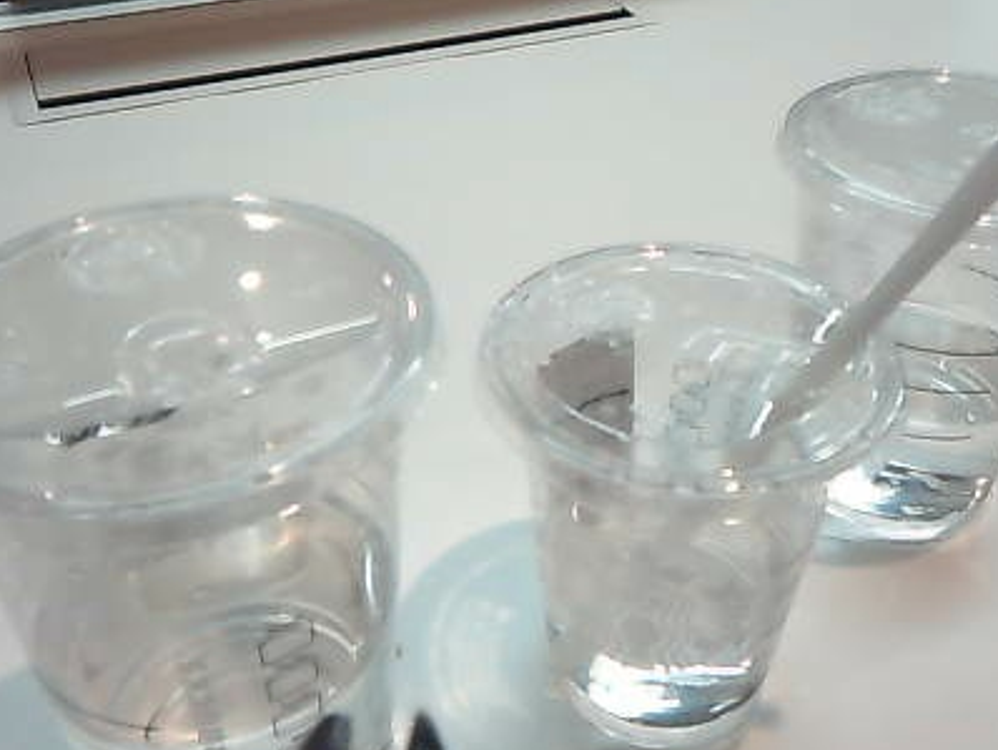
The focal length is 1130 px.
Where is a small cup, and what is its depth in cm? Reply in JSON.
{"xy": [633, 362], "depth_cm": 26.2}
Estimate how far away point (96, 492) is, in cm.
16.7
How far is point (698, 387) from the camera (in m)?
0.25
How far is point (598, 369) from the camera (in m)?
0.26
